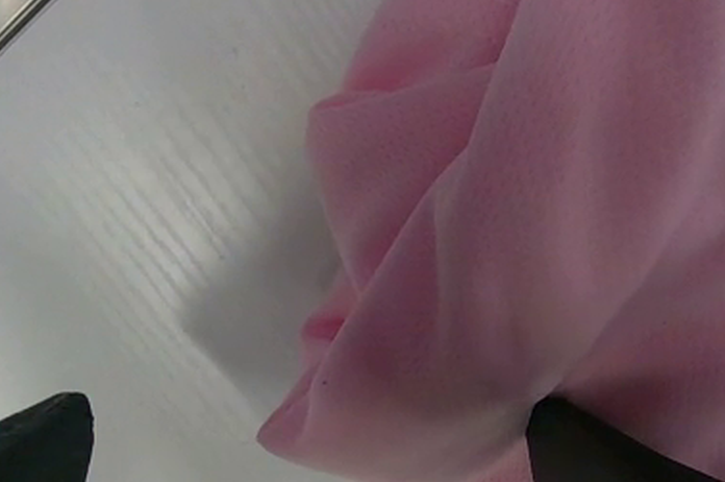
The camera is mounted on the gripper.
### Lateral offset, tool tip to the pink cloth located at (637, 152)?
4.7 centimeters to the right.

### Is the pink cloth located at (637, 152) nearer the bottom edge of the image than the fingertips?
No.

